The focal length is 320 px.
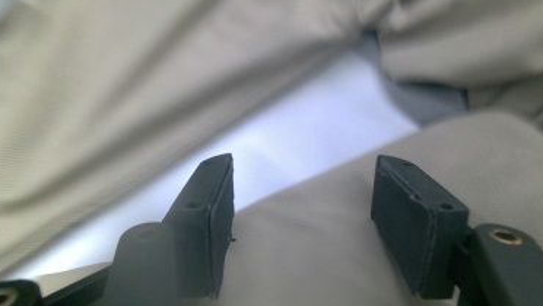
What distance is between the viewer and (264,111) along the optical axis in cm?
13.8

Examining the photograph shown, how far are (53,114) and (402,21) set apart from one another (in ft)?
0.543

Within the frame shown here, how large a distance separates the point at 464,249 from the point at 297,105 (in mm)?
90

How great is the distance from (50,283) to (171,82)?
9.1cm

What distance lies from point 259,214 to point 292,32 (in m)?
0.101

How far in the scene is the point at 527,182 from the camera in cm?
9.9

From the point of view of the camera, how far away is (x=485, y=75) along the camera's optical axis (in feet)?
0.467

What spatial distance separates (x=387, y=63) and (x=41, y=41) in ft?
0.567

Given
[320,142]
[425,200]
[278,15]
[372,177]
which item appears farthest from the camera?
[278,15]

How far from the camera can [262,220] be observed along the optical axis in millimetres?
99

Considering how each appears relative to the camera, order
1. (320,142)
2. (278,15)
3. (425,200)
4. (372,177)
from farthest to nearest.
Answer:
(278,15) > (320,142) > (372,177) > (425,200)

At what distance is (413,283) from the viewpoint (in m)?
0.074

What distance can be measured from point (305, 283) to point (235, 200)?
0.034m

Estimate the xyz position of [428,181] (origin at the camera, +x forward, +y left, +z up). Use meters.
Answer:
(0.082, -0.041, -0.007)

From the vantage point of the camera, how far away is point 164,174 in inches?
4.92

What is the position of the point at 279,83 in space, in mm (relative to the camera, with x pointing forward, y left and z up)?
(144, -4, 31)

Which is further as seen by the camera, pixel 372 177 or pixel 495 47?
pixel 495 47

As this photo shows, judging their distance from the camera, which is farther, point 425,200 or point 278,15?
point 278,15

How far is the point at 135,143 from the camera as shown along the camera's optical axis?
0.130 m

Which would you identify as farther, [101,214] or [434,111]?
[434,111]

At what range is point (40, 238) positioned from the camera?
0.375 feet

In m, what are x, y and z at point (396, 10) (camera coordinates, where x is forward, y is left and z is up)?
(0.153, -0.060, 0.069)

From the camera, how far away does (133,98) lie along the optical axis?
0.468ft
